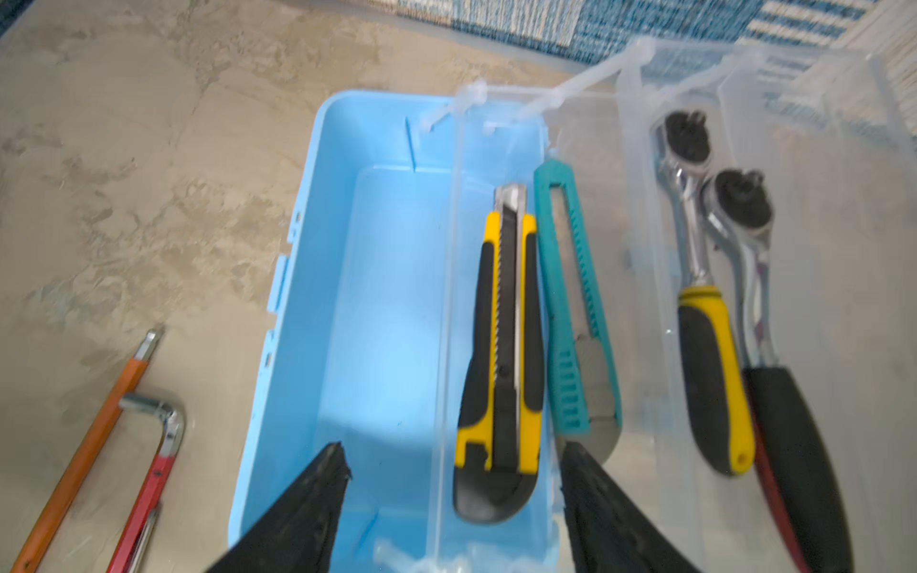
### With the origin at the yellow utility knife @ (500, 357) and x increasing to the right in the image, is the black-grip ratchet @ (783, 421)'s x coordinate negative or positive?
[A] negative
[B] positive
B

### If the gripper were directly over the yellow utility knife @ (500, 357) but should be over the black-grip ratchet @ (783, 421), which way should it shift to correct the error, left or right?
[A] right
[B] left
A

